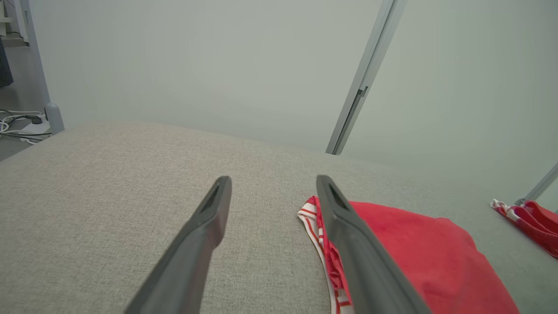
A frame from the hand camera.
**Question:** What's the depth to the surface at <209, 247>? No need to be exact. Reply in plain English.
**Answer:** 77 millimetres.

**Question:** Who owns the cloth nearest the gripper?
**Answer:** Can't tell from the photo.

**Question:** Which is closer: the surface at <278, 107>, the garment seen at <413, 253>? Reply in plain English.
**Answer:** It looks like the garment seen at <413, 253> is nearer.

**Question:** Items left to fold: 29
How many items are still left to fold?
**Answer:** There are 29 items left to fold.

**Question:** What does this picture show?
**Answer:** A robot gripper's two dark fingers are above a grey surface with red fabric trimmed in white stripes, and another piece of red fabric lies at the right edge.

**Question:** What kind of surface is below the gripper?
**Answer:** It is a flat, speckled grey-beige surface.

**Question:** If I'm looking through this camera, how far away is the surface at <43, 151>? No need to be exact. Reply in plain English.
**Answer:** It's roughly 293 millimetres from the lens.

